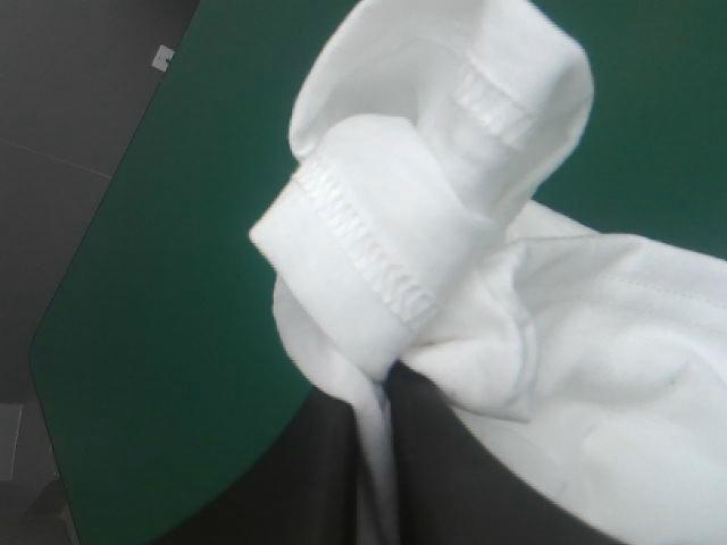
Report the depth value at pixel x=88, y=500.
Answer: Approximately 49.1 cm.
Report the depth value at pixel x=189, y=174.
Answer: Approximately 53.1 cm.
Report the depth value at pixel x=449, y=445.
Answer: Approximately 8.2 cm.
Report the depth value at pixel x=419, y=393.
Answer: Approximately 9.8 cm.
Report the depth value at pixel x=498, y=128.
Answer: Approximately 9.2 cm.
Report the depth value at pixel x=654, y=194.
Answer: Approximately 25.1 cm.
